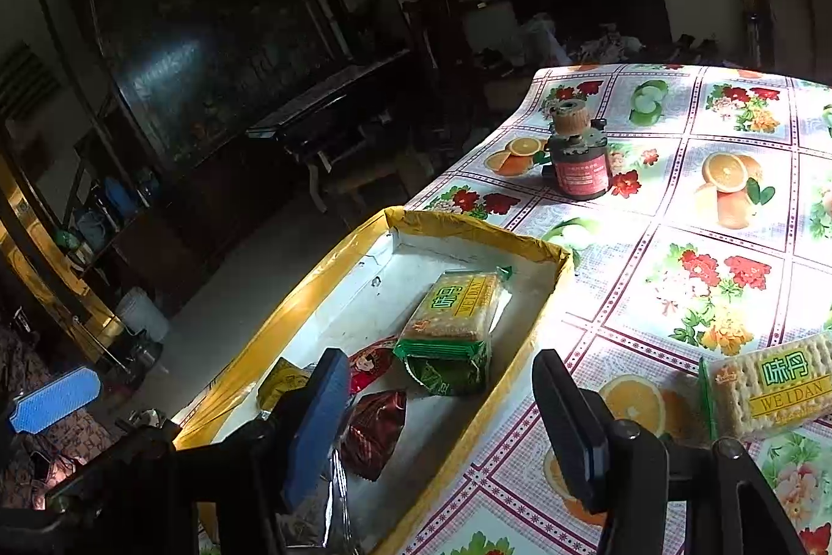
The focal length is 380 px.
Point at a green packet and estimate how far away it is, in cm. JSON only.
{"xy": [443, 346], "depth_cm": 21.2}
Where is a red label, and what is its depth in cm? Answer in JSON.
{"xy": [585, 178], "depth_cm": 31.8}
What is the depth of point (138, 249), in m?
2.042
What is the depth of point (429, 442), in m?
0.213
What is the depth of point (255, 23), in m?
2.357
